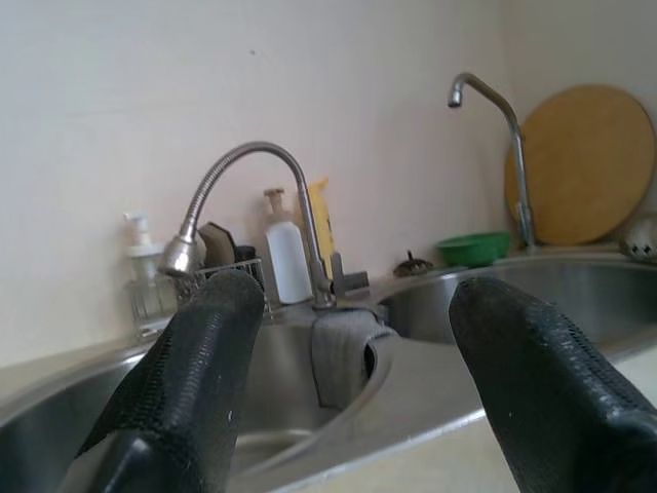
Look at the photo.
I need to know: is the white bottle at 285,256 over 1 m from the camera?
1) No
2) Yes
1
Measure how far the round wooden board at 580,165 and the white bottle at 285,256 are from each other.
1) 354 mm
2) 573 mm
2
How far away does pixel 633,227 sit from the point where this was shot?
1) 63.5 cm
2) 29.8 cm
1
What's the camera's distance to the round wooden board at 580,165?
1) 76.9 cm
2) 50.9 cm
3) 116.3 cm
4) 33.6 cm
1
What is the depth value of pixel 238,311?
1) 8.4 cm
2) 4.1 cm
1
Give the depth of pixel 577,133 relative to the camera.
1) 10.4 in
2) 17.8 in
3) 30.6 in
3
